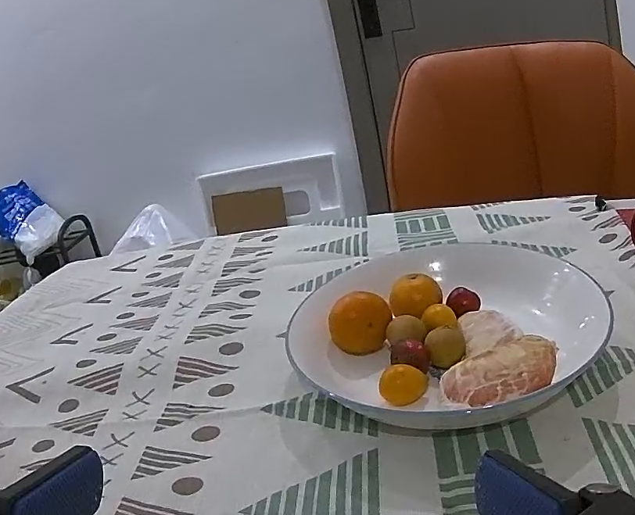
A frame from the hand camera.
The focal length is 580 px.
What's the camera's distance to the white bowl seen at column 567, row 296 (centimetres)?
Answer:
36 cm
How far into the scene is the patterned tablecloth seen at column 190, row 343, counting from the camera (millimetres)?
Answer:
441 mm
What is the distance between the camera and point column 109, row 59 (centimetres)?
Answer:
180 cm
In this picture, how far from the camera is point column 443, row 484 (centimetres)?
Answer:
27 cm
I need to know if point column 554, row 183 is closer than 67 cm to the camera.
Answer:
no
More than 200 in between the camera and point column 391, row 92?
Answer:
no
